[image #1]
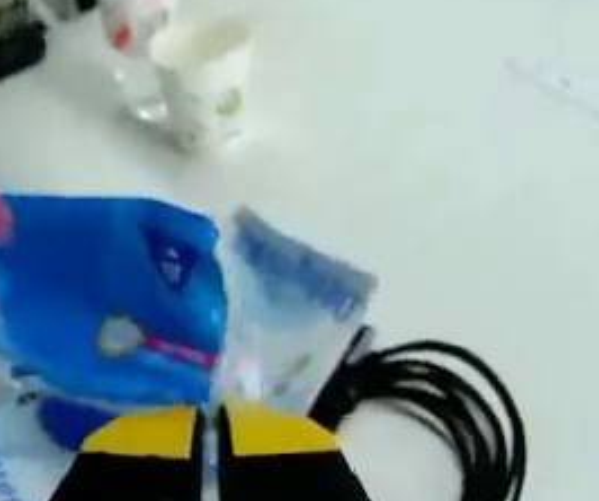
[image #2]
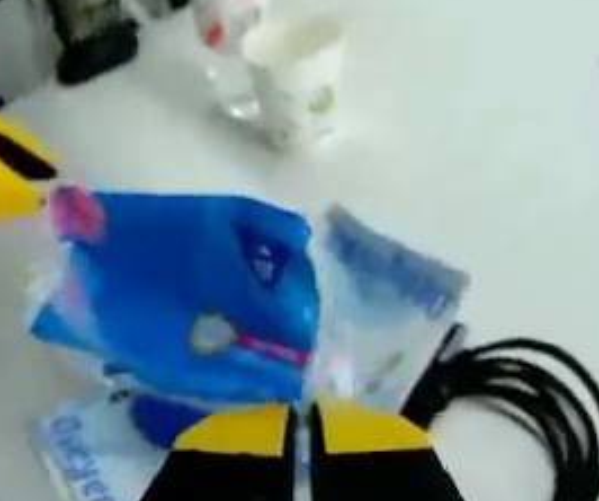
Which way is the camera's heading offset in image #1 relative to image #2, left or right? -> Right.
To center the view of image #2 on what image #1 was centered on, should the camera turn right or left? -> Right.
